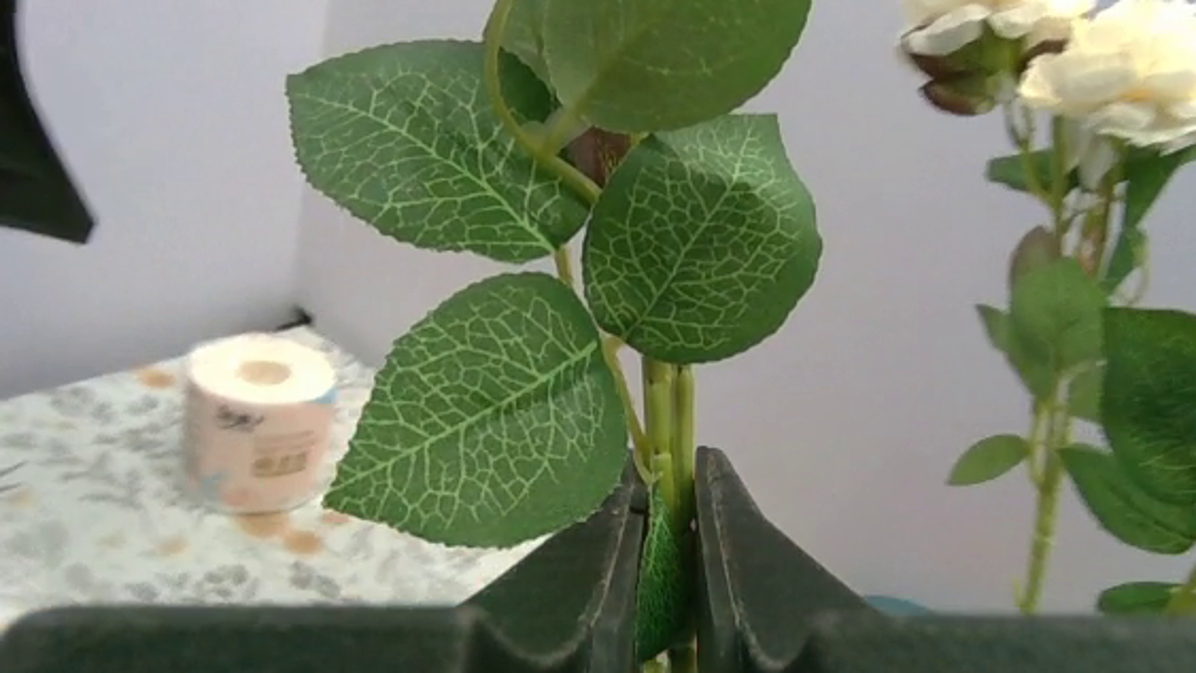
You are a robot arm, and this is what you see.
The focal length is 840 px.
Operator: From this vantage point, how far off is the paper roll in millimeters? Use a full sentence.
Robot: The camera is separated from the paper roll by 631 millimeters.
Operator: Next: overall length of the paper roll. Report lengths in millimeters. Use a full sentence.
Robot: Along its longest axis, the paper roll measures 143 millimeters.
